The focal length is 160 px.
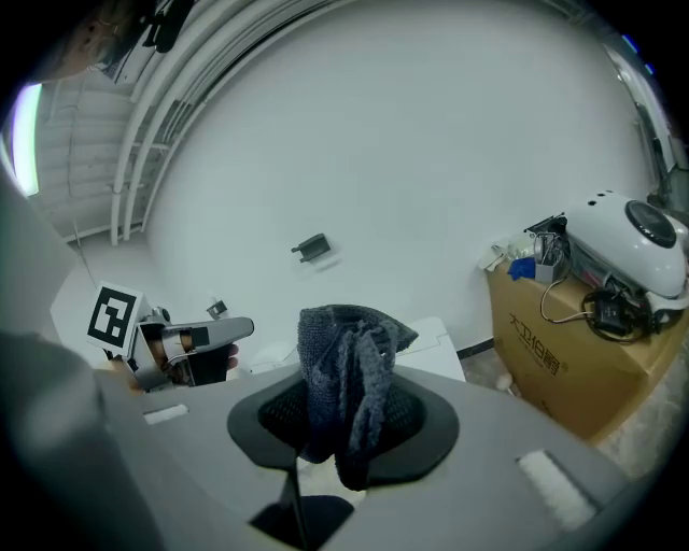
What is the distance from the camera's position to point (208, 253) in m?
1.104

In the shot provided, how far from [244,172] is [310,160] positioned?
457 mm

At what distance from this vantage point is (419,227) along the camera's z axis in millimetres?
731

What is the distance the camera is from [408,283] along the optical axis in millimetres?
844

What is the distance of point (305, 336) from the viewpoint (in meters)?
0.081

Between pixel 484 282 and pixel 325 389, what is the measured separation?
1.027 m

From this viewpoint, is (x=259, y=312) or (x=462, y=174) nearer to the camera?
(x=462, y=174)

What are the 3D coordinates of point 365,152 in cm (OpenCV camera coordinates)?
(9.9, -61.0, 66.0)

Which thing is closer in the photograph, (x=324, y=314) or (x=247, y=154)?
(x=324, y=314)

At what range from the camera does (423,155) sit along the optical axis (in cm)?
60.4

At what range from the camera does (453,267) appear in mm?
755

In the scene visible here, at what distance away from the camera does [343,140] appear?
0.659 metres

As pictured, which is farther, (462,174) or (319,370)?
(462,174)

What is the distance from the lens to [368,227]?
79.0cm

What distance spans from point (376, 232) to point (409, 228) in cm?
16.6

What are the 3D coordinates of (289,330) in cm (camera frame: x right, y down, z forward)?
(-41.8, 38.8, 115.6)

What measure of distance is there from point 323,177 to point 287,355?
3.331 feet

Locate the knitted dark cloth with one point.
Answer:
(348, 350)
